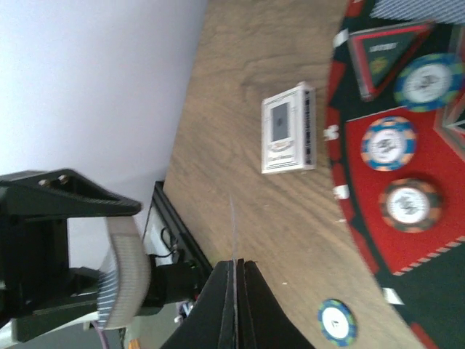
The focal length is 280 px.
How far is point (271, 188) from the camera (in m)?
0.354
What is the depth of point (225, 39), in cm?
47.4
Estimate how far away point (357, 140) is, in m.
0.256
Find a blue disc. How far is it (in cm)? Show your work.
Position in the image: (430, 81)
Edge pixels: (426, 55), (431, 110)
Apparent span = sqrt((431 - 426)**2 + (110 - 55)**2) = 55 px
Real span ~ 4.0 cm
Depth = focal length * real span / apparent span = 280 * 4.0 / 55 = 20.4 cm
